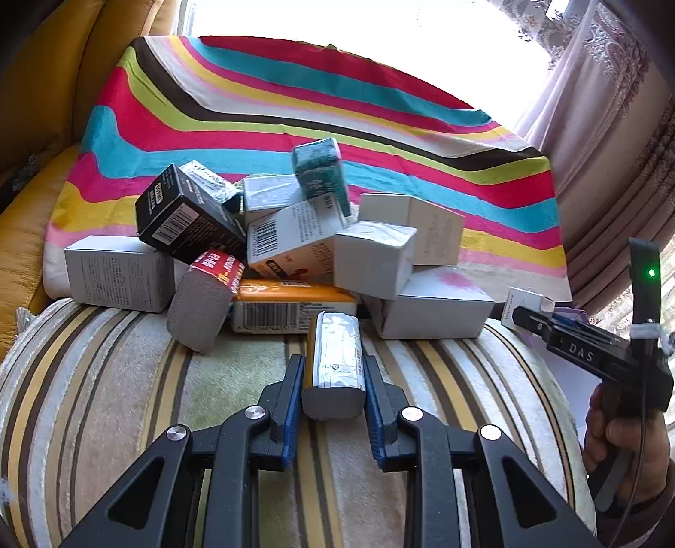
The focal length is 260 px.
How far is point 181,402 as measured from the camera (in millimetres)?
93

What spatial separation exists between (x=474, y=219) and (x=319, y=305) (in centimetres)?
34.6

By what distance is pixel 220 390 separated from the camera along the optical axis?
4.20 inches

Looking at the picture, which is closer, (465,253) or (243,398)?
(243,398)

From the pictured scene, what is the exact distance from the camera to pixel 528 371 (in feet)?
0.514

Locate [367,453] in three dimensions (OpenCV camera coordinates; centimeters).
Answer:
(1.4, 7.7, 9.5)

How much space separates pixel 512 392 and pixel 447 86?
31.22 inches

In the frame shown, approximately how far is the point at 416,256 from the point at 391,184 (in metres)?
0.202

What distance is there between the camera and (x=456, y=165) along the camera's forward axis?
531mm

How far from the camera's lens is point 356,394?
3.58 inches

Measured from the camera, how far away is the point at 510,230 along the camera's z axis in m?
0.429

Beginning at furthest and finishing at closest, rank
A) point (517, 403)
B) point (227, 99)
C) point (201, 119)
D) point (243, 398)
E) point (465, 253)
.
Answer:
point (227, 99)
point (201, 119)
point (465, 253)
point (517, 403)
point (243, 398)

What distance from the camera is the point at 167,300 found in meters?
0.153

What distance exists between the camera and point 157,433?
0.077m

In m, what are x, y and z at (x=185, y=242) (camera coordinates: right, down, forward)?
(-0.092, -0.021, 0.142)

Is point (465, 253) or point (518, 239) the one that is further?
point (518, 239)

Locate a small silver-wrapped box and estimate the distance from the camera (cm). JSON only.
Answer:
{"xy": [335, 352], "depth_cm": 10.4}

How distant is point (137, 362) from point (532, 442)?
229 mm

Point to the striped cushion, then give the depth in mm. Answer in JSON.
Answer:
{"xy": [120, 382], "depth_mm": 87}
